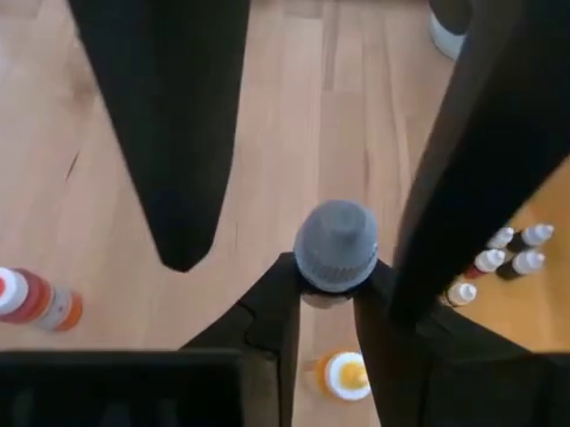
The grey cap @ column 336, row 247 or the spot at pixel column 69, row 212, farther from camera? The spot at pixel column 69, row 212.
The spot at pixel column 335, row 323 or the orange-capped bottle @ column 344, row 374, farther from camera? The spot at pixel column 335, row 323.
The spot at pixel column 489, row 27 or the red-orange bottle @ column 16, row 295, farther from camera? The red-orange bottle @ column 16, row 295.
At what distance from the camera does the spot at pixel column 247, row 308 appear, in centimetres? Approximately 7.3 cm.
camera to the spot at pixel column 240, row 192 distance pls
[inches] Approximately 14.6 in.
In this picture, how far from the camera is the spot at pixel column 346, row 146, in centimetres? Approximately 40.1 cm.
